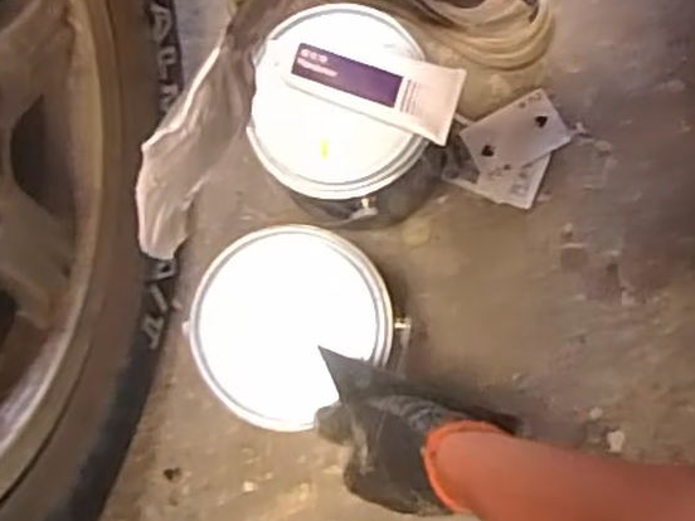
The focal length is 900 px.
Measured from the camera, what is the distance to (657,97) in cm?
78.5

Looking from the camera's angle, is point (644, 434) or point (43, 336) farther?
point (644, 434)

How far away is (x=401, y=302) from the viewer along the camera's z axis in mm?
791

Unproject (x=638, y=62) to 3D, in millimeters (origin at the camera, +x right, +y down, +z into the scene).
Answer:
(260, -177, 792)

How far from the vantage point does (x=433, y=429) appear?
498 millimetres

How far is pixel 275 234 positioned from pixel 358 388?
0.470 ft

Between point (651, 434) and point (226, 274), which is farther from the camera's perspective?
point (651, 434)

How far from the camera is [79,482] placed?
0.640 meters

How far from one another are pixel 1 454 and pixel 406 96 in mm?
364

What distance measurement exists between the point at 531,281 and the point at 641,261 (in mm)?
95

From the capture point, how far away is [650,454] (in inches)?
28.90

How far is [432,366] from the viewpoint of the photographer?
2.553ft

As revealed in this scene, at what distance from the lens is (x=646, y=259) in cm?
76.5

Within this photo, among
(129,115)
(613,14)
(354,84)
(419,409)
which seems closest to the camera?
(419,409)

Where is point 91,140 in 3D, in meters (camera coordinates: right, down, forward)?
(-0.193, -0.091, 0.685)

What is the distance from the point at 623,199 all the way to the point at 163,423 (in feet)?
1.479

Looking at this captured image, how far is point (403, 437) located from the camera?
0.511 metres

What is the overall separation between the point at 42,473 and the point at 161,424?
19.4 cm

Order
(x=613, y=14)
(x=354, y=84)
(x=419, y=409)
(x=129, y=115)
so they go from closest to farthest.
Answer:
1. (x=419, y=409)
2. (x=354, y=84)
3. (x=129, y=115)
4. (x=613, y=14)

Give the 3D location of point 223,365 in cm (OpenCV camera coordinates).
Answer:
(-8.9, 7.5, 64.7)

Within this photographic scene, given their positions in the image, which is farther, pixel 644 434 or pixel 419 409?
pixel 644 434

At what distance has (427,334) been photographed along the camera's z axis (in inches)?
30.85

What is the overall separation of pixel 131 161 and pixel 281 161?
5.45 inches
